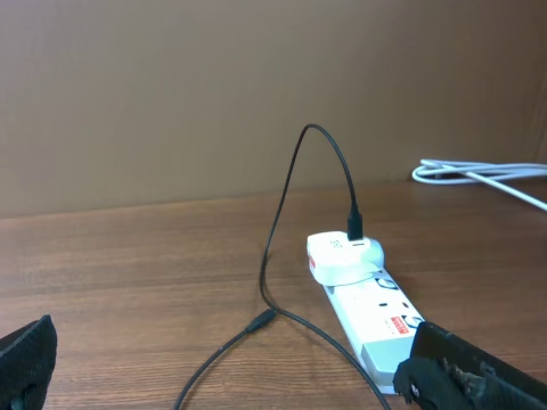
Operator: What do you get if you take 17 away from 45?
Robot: 28
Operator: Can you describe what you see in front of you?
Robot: A white power strip lies on a brown wooden surface with a white charger and a black cable attached, while a bundled white cord sits off to the right and dark gripper parts show at the lower edges.
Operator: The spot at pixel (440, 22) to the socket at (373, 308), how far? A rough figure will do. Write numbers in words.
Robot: forty-five centimetres
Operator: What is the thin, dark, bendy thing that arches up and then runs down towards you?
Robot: A black cable
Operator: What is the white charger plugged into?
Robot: The white charger is plugged into the power strip.
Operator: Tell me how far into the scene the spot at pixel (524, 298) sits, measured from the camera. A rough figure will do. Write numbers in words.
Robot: thirty-eight centimetres
